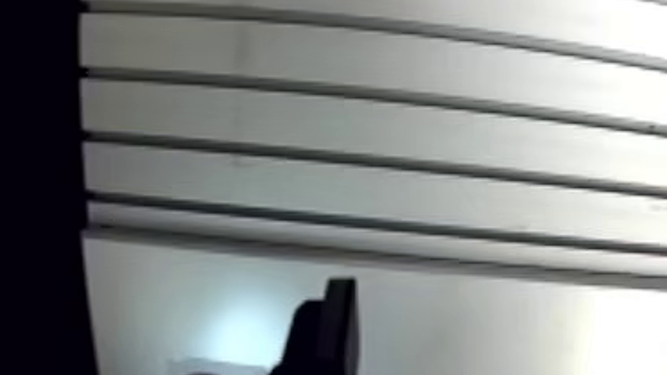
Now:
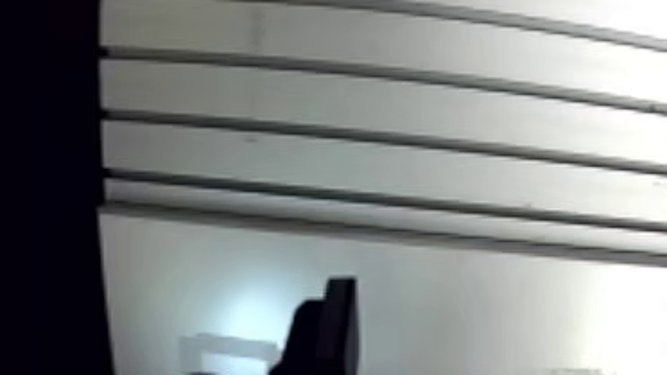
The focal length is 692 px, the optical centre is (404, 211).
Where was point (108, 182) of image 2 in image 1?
[91, 204]
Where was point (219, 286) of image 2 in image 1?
[207, 310]
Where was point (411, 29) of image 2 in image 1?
[403, 49]
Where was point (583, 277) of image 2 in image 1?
[579, 301]
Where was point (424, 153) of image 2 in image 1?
[416, 176]
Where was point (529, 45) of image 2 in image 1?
[526, 66]
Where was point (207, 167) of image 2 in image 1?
[193, 191]
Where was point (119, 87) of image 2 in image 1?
[100, 107]
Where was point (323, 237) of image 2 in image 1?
[313, 262]
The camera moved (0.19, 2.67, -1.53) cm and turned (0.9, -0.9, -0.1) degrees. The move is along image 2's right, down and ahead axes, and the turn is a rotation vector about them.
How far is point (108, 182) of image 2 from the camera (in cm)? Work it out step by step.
Match in image 1: (91, 204)
Lens distortion: too large to triangulate
Estimated depth ≈ 53.4 cm
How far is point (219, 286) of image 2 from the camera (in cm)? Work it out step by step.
Match in image 1: (207, 310)
Lens distortion: too large to triangulate
Estimated depth ≈ 55.6 cm
